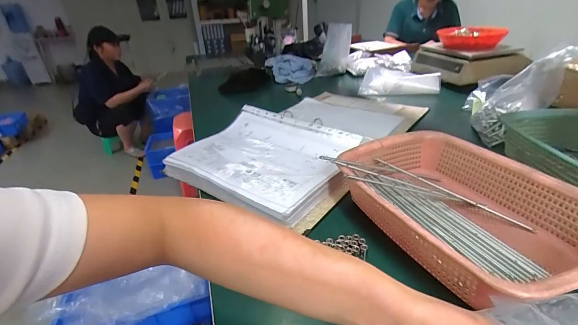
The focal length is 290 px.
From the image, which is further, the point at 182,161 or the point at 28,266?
the point at 182,161

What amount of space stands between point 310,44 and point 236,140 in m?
1.028

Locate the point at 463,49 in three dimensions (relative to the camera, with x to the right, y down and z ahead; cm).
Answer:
(54.2, -35.2, 91.0)

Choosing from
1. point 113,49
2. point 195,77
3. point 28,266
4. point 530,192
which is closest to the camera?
point 28,266

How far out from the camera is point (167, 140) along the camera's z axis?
1717 millimetres

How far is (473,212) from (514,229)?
0.051 m

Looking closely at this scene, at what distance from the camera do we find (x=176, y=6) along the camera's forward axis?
2092mm

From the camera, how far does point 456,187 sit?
47.7 centimetres

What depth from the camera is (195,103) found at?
1.210 metres

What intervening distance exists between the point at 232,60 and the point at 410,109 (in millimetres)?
815

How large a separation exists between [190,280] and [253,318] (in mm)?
615

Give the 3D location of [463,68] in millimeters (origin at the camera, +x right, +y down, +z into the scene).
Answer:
(535, -289, 897)

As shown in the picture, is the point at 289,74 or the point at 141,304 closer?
the point at 141,304

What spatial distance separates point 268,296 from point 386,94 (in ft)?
2.811

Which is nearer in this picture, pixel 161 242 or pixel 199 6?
pixel 161 242

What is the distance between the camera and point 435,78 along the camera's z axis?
2.974ft

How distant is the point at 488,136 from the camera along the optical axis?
24.58 inches

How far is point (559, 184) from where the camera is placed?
362 mm

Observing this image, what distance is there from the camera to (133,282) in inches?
34.74

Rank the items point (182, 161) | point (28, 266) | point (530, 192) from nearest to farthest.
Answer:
point (28, 266) → point (530, 192) → point (182, 161)

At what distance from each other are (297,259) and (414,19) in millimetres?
1906

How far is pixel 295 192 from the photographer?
1.462ft

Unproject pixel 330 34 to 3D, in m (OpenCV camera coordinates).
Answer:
(0.175, -0.534, 1.222)
